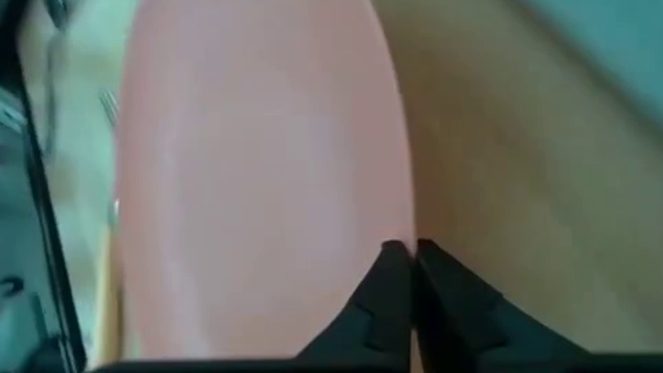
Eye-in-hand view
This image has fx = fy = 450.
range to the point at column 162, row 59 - 20.8 centimetres
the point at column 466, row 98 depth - 15.2 centimetres
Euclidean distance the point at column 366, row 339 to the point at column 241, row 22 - 14.5 centimetres
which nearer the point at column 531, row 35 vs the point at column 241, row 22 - the point at column 531, row 35
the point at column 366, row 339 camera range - 6.1 centimetres
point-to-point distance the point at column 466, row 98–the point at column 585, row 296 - 7.4 centimetres
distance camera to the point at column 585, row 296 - 12.1 centimetres
